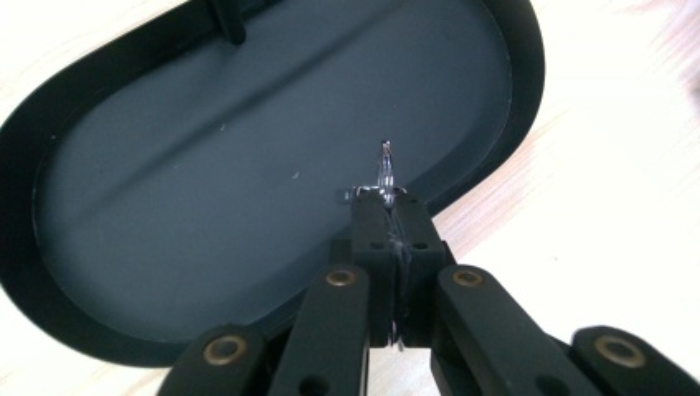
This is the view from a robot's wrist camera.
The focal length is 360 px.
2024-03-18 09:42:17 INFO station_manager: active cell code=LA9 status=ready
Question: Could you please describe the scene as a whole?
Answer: A dark tray with rounded ends rests on a pale surface with visible wood grain, and parts of the surface appear very brightly lit. A black gripper with brass-coloured fasteners extends from the bottom of the view, with a thin, transparent, shiny item held between its jaws. The tray appears empty apart from a few small specks.

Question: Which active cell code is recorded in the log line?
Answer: The recorded active cell code is LA9.

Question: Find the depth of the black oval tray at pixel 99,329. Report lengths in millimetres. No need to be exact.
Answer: 180

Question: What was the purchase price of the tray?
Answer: The price of the tray cannot be determined from the photo.

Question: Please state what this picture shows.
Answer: The picture shows a black robotic gripper holding a small, clear, shiny item over the edge of a dark tray with rounded ends, on a light wooden surface.

